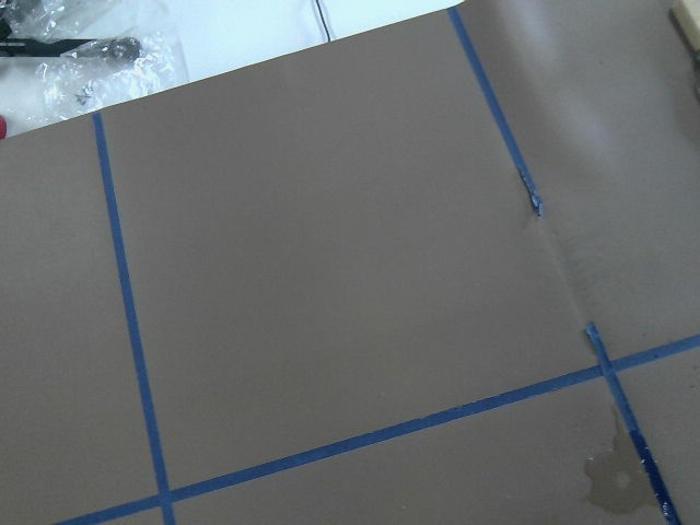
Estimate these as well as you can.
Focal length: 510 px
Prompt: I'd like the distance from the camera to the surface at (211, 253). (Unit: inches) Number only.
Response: 19.5

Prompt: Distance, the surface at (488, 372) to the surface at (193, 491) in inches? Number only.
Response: 10.9

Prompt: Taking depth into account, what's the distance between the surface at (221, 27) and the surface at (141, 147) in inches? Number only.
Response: 9.7

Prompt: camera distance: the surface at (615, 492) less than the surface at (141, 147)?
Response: yes

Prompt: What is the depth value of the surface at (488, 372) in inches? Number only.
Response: 17.6

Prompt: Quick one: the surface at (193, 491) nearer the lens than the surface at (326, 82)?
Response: yes

